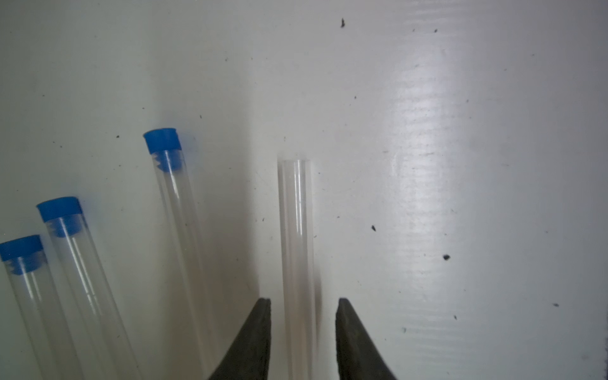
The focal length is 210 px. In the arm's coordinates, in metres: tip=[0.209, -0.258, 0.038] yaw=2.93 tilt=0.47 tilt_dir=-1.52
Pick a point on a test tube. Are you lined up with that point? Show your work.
Test tube: pixel (62, 215)
Where the gripper would land: (309, 283)
Error right in the picture ≈ -0.147 m
Error up in the picture ≈ 0.036 m
Picture right, in the arm's axes = (cos(yaw), sin(yaw)) = (cos(2.93), sin(2.93)) = (-0.978, 0.210)
Picture up, in the arm's axes = (-sin(yaw), cos(yaw)) = (-0.210, -0.978)
Move = error right × picture right + error up × picture up = -0.147 × (-0.978, 0.210) + 0.036 × (-0.210, -0.978) = (0.136, -0.066) m
Target = tip + move = (0.209, -0.258) + (0.136, -0.066) = (0.345, -0.324) m
Distance to move = √(0.136² + (-0.066)²) = 0.151 m
Lined up (within 0.02 m)? 0.151 ≥ 0.02, so no
